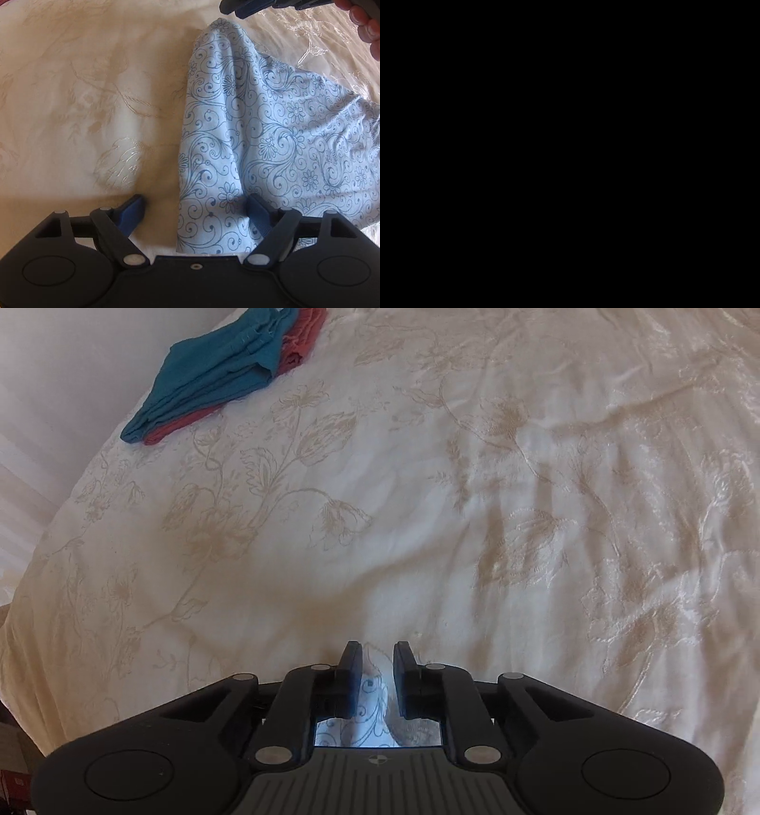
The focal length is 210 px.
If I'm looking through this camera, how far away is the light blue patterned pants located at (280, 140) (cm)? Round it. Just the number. 16
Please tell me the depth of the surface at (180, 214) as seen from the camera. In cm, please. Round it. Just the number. 14
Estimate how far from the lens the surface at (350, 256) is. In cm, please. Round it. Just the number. 5
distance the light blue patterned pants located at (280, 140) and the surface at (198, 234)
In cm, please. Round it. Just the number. 10
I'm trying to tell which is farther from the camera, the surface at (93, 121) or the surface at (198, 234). surface at (93, 121)
